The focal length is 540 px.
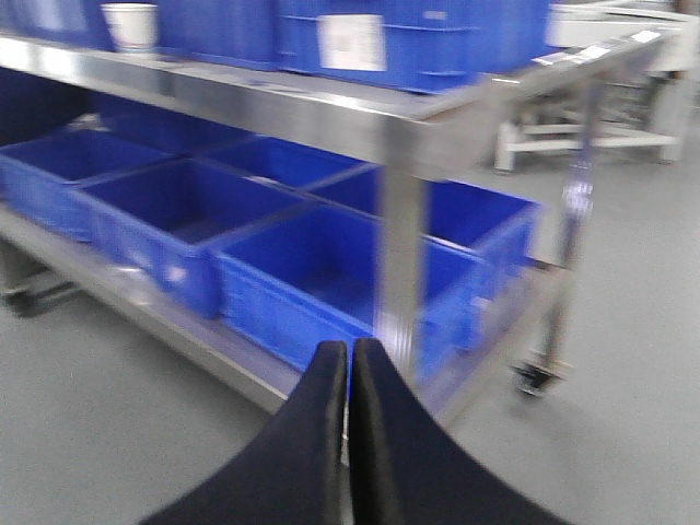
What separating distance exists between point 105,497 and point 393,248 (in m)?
1.014

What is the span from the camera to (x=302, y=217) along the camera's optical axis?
1116 mm

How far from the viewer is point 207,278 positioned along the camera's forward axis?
97.5 centimetres

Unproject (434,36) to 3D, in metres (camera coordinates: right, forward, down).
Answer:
(0.110, 0.695, -0.268)

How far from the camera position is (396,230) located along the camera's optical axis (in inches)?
26.30

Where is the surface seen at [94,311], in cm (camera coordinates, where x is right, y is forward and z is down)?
(-87.7, 187.8, 22.6)

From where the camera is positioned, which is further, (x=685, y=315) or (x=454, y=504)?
(x=685, y=315)

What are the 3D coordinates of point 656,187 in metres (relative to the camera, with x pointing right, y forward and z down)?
(1.557, 2.758, -0.295)

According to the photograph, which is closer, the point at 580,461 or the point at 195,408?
the point at 580,461

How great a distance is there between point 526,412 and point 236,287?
2.834ft

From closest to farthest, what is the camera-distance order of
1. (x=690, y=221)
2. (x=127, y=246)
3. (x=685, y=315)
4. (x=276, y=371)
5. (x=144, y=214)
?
(x=276, y=371)
(x=127, y=246)
(x=144, y=214)
(x=685, y=315)
(x=690, y=221)

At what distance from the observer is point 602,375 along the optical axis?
4.970 ft

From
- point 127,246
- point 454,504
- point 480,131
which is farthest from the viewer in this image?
point 127,246

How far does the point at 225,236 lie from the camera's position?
1035 millimetres

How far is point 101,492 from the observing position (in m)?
1.264

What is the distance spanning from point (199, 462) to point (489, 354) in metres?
0.794

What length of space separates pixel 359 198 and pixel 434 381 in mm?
617

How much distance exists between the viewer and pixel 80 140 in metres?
1.703

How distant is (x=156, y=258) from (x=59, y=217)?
0.421m

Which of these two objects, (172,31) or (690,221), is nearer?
(172,31)

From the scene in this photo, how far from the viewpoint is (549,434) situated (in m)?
1.335

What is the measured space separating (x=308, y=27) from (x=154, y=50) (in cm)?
34.8

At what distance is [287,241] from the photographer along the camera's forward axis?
109.6 centimetres
